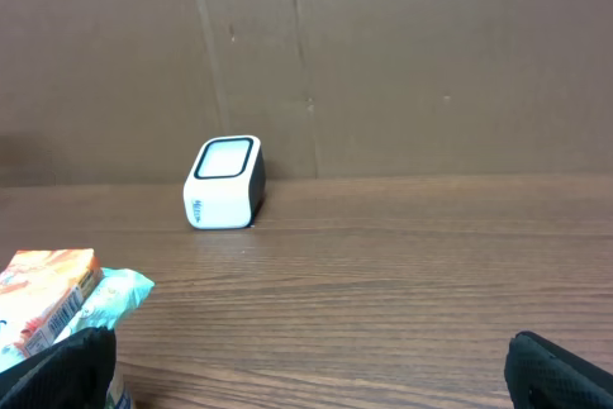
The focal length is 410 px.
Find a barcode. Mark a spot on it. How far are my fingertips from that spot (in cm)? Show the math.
Where the fingertips would meet: pixel (310, 350), depth ≈ 9.5 cm
Barcode: pixel (71, 307), depth ≈ 23.5 cm
Forward = object depth − fingertip depth = 23.5 − 9.5 = 14.0 cm
Right of the fingertips ≈ -13.8 cm
Down from the fingertips ≈ 2.7 cm
Straight-line distance = √(forward² + right² + down²) = √(14.0² + (-13.8)² + 2.7²) = 19.8 cm
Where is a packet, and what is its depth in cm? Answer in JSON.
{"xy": [4, 327], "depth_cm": 20.6}
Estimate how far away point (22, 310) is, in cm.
21.4
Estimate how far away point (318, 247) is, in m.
0.47
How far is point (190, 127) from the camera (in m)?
0.68
